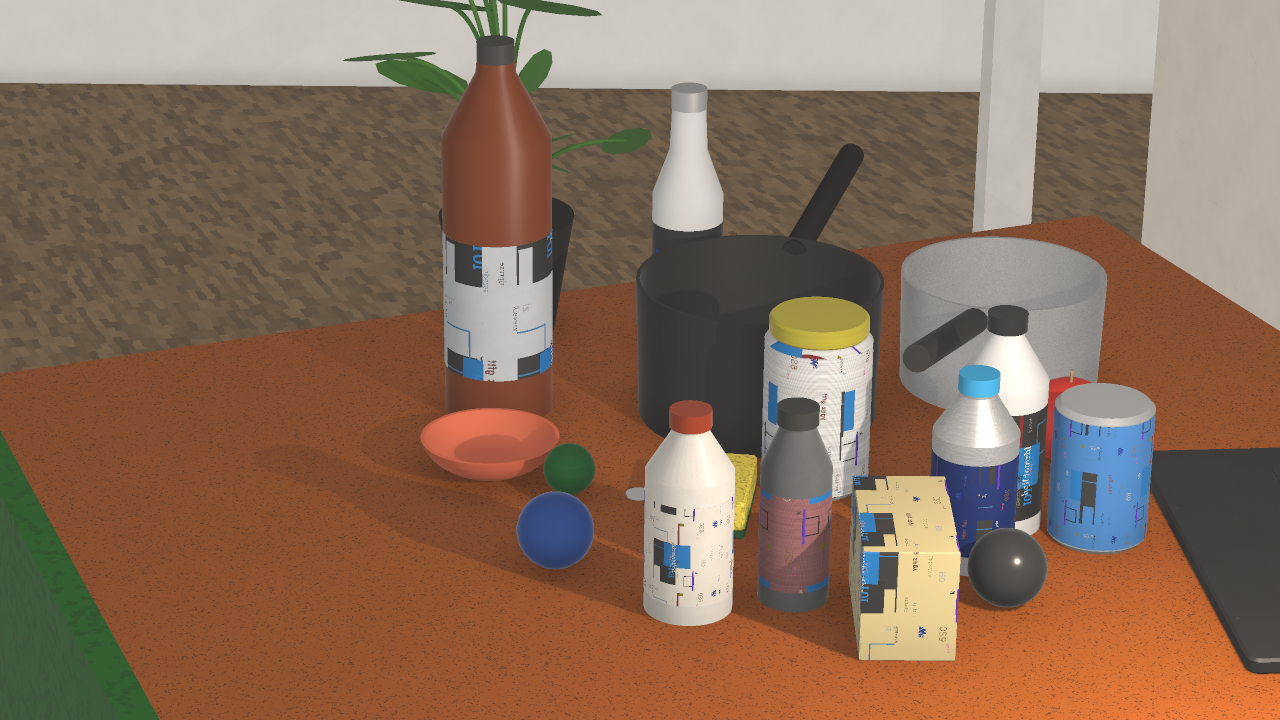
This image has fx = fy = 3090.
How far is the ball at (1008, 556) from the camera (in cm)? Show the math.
True size ≈ 5.6 cm
Edges: (1008, 528), (1008, 607)
Size in the image = 607 − 528 = 79 px
Distance from the camera = focal length × true size / size in the image = 3090 × 5.6 / 79 = 219.0 cm
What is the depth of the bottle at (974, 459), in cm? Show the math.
True size ≈ 14.0 cm
Edges: (969, 554), (980, 365)
Size in the image = √((980 − 969)² + (554 − 365)²) = 189 px
Distance from the camera = focal length × true size / size in the image = 3090 × 14.0 / 189 = 228.9 cm
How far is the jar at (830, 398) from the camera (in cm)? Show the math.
True size ≈ 8.1 cm
Edges: (763, 396), (870, 400)
Size in the image = √((870 − 763)² + (400 − 396)²) = 107 px
Distance from the camera = focal length × true size / size in the image = 3090 × 8.1 / 107 = 233.9 cm
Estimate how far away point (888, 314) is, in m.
2.73
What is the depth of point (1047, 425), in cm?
241.2
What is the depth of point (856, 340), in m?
2.33
